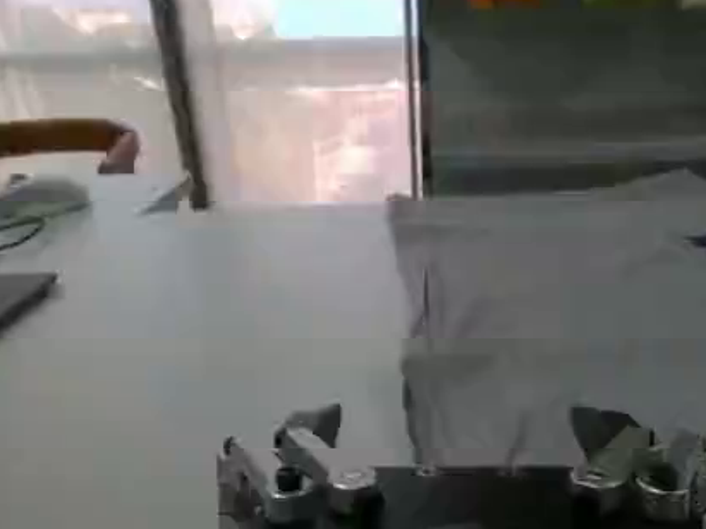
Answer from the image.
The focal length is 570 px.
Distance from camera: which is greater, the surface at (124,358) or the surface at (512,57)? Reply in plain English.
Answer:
From the camera's viewpoint, the farther of the surface at (124,358) and the surface at (512,57) is the surface at (512,57).
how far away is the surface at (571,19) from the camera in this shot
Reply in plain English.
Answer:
The camera's distance to the surface at (571,19) comes out to 1.40 meters.
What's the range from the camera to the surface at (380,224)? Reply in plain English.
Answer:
The z-distance from the camera to the surface at (380,224) is 0.60 meters.
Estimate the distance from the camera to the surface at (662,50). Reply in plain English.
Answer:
The surface at (662,50) appears at a camera distance of 1.40 meters.
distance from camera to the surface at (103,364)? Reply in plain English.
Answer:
From the viewpoint of this photo, the surface at (103,364) is 0.39 meters away.
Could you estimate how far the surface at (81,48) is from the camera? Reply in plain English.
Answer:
Looking through the camera, the surface at (81,48) is about 1.80 meters away.
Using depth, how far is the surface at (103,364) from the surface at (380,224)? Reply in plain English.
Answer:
A straight line from the surface at (103,364) to the surface at (380,224) would be 0.30 meters long.
